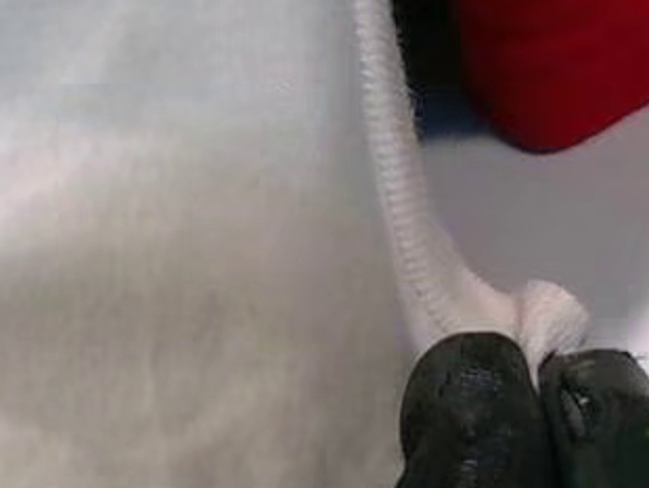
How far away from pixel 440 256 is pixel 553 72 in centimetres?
4.3

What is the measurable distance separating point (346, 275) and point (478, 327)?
0.059 feet

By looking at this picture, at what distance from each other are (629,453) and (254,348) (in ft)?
0.143

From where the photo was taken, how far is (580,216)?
13.5 centimetres

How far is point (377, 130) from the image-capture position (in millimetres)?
105

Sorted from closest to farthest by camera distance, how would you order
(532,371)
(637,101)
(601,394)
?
1. (601,394)
2. (532,371)
3. (637,101)

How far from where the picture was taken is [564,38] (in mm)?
126

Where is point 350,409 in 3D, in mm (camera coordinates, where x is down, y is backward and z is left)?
(18, -91, -3)

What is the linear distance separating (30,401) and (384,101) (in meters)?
0.053

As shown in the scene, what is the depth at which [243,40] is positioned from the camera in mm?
109

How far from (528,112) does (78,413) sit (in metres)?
0.084

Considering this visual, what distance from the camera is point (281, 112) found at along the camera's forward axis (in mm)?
108

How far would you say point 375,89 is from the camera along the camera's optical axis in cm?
10.6

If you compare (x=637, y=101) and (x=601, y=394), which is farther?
(x=637, y=101)

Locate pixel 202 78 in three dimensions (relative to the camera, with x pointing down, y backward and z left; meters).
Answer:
(-0.020, -0.107, 0.014)

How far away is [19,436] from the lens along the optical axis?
9.0 cm

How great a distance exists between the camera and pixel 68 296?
0.096 meters

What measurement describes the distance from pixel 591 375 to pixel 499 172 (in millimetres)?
68

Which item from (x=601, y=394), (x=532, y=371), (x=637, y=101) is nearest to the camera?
(x=601, y=394)

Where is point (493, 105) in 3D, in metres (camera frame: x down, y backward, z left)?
(-0.023, -0.138, -0.028)

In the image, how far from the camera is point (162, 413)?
9.0cm

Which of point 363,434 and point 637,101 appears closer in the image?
point 363,434
